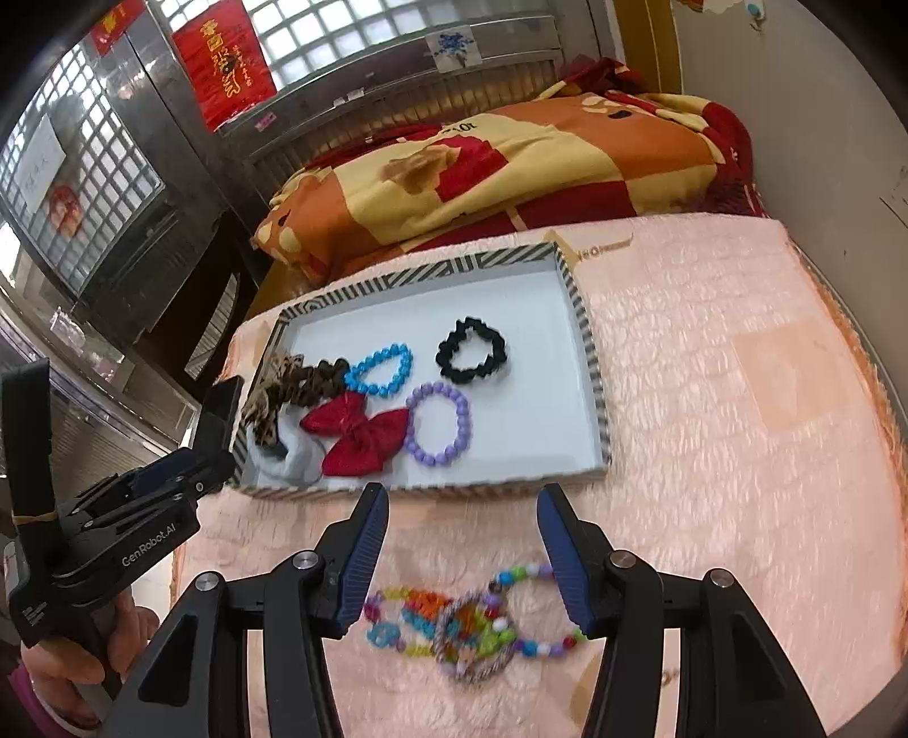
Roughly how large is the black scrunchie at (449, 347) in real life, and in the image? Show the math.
Physical span ≈ 5.8 cm
Opposite edges: (450, 381), (491, 328)
Apparent span = √((491 - 450)² + (381 - 328)²) = 67 px
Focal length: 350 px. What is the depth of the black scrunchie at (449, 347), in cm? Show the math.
Depth = focal length × physical span / apparent span = 350 × 5.8 / 67 = 30.3 cm
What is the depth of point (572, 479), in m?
0.208
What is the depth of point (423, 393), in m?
0.293
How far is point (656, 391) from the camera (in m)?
0.241
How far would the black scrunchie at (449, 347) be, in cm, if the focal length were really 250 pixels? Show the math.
Depth = focal length × physical span / apparent span = 250 × 5.8 / 67 = 21.6 cm
